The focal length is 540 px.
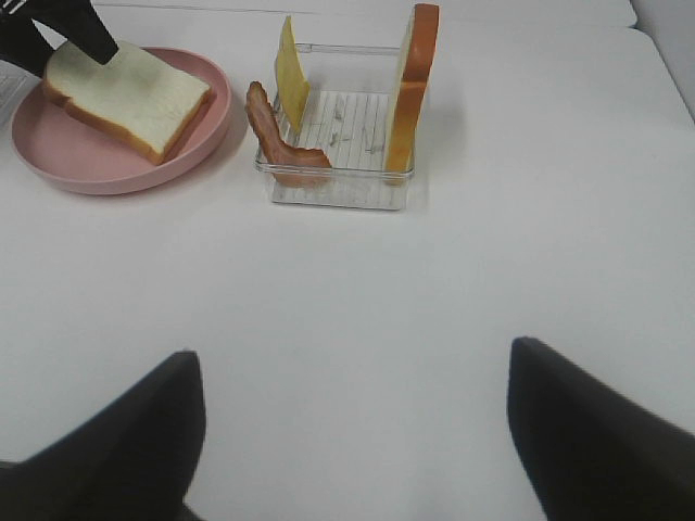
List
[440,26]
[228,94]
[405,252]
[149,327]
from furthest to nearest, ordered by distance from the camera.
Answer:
1. [440,26]
2. [228,94]
3. [405,252]
4. [149,327]

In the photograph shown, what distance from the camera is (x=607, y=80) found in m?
0.593

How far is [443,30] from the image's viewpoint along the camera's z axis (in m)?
0.661

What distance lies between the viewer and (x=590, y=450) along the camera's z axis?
0.086 meters

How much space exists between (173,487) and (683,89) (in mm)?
650

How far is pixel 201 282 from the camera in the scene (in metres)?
0.429

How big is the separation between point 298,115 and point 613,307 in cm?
33.3

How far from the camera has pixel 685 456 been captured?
2.87 inches

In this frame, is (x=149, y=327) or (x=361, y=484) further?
(x=149, y=327)

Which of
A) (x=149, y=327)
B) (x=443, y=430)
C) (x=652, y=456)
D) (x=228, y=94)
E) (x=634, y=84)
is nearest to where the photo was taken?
(x=652, y=456)

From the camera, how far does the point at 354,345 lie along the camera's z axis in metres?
0.391

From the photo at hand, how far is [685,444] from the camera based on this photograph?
0.076 meters

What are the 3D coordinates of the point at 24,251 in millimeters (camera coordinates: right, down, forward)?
(-267, 9, 453)

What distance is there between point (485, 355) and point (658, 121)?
0.336m

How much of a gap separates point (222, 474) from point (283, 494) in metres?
0.041

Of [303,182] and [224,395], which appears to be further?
[303,182]

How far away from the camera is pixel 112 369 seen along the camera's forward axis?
383 mm

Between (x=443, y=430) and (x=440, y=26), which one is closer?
(x=443, y=430)

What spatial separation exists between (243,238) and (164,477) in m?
0.369

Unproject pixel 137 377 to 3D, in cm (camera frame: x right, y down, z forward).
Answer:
(-14.6, 9.5, 38.0)

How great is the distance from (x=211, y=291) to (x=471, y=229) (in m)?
0.221

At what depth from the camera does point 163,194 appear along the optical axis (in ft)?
1.615

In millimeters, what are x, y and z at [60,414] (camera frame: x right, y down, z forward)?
(-191, 115, 364)
